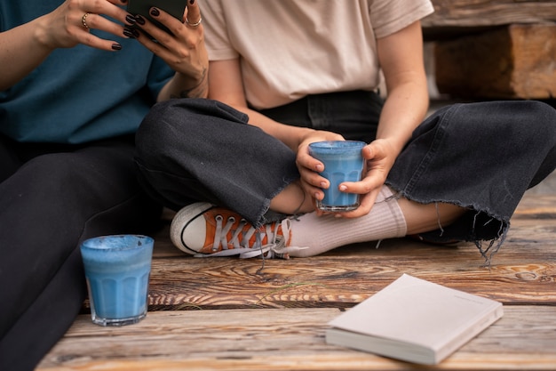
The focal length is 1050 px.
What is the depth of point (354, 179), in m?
1.33
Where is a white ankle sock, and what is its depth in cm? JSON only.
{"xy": [347, 228], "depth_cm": 140.9}
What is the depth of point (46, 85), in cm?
143.5
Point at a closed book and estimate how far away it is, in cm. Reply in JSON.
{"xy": [413, 320], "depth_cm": 112.6}
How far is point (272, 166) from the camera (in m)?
1.40
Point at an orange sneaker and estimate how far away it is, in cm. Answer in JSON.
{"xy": [226, 234], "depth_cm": 141.3}
